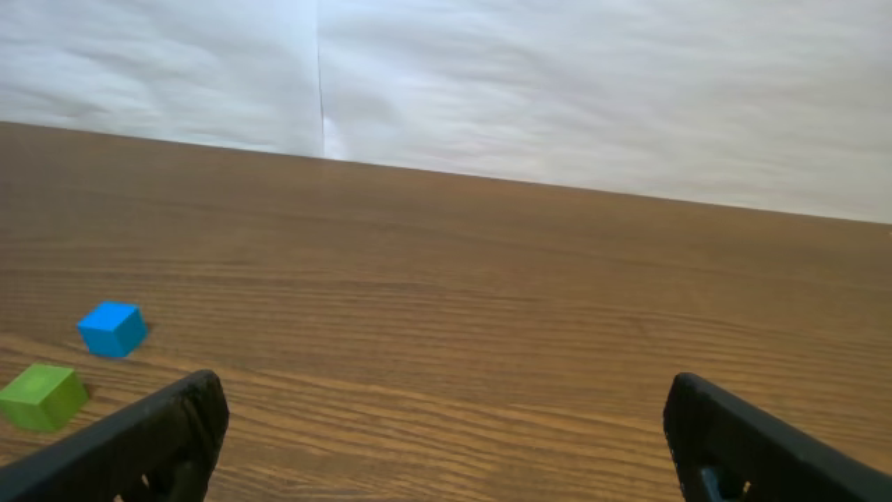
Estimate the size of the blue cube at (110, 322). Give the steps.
Actual span ≈ 4.1 cm
Edge pixels: (99, 304), (128, 353)
Apparent span = √((128 - 99)² + (353 - 304)²) = 57 px
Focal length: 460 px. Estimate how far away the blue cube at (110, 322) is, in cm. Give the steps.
Distance from the camera = focal length · actual span / apparent span = 460 · 4.1 / 57 = 33.1 cm
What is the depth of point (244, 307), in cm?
37.2
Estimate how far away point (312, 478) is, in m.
0.25
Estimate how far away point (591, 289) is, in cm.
43.4
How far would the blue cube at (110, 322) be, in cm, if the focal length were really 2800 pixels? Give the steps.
Distance from the camera = focal length · actual span / apparent span = 2800 · 4.1 / 57 = 201.4 cm
